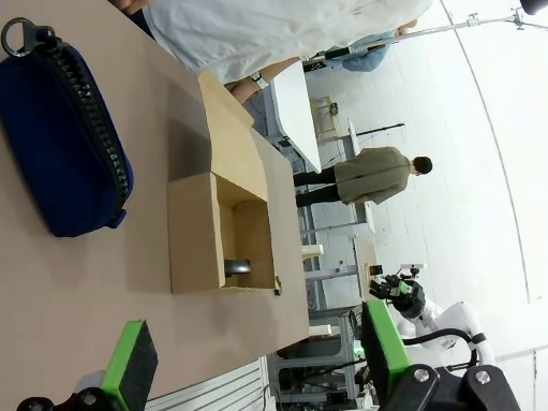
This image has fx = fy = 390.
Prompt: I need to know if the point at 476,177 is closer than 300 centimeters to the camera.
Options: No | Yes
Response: No

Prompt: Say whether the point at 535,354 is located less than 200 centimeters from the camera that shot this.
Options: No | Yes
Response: No

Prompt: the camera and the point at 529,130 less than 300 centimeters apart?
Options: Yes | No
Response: No

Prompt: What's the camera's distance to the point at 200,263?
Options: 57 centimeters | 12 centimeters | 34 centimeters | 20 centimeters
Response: 57 centimeters

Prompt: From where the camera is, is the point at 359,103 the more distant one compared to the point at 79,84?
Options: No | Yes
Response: Yes

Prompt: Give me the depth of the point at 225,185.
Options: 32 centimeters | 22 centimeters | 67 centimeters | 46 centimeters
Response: 67 centimeters

